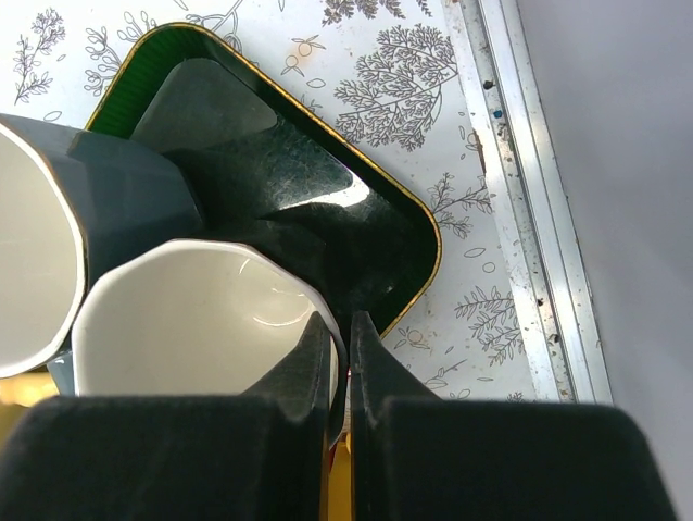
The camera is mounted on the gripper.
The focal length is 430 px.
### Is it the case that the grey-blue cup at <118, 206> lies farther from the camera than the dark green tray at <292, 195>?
No.

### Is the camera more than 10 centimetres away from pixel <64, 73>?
Yes.

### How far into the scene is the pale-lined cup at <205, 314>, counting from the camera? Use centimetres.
16.6 centimetres.

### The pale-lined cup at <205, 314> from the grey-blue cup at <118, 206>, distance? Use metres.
0.050 metres.

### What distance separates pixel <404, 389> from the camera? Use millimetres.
80 millimetres.

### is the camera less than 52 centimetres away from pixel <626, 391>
Yes.

